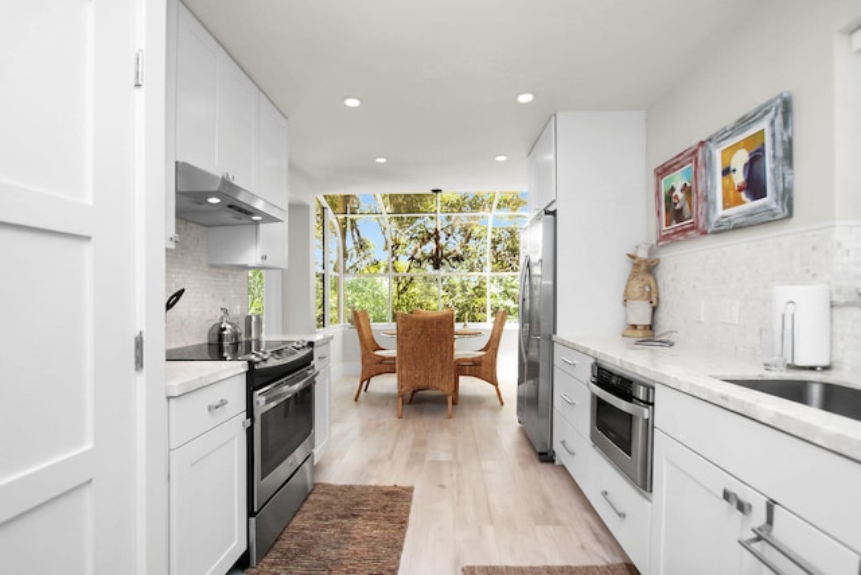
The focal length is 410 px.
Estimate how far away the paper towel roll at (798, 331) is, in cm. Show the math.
Endpoints: (801, 285), (801, 368)
Physical size ≈ 29.3 cm
Size in the image = 368 − 285 = 83 px
Depth = focal length × physical size / size in the image = 410 × 29.3 / 83 = 144.7 cm
